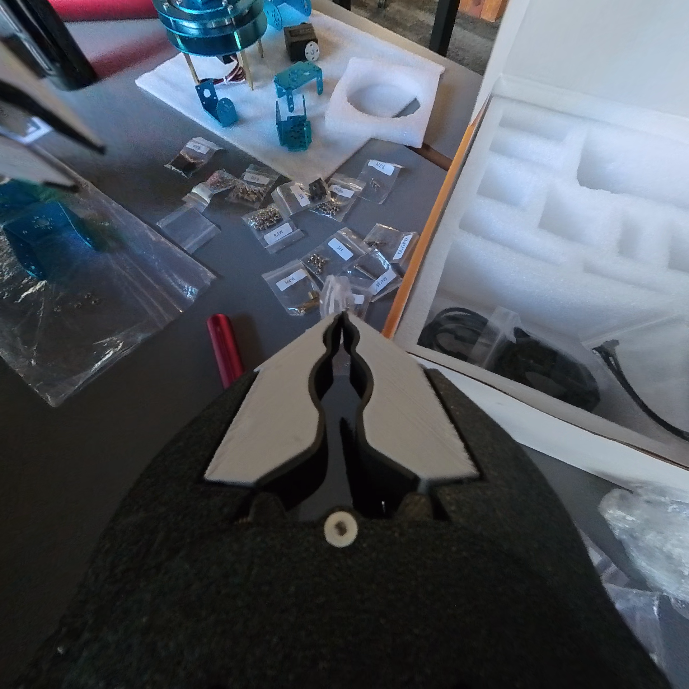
The distance of the grey table at 112,429 from the square foam block at 384,104 is about 46.3 centimeters.
Seen from the camera, the red metal rod at 223,350 lies at a depth of 24.3 centimeters.
Seen from the camera, of the white foam sheet at 241,125 and the grey table at 112,429 the further one is the white foam sheet.
The square foam block at 384,104 has a depth from the camera of 36.8 centimeters.
Out of the blue bracket at 39,226 and pixel 104,79, the one further from the camera is pixel 104,79.
In the depth comparison of pixel 553,308 and pixel 323,302, the closer one is pixel 323,302.
The range from the camera to pixel 524,224 is 22.3 centimeters.
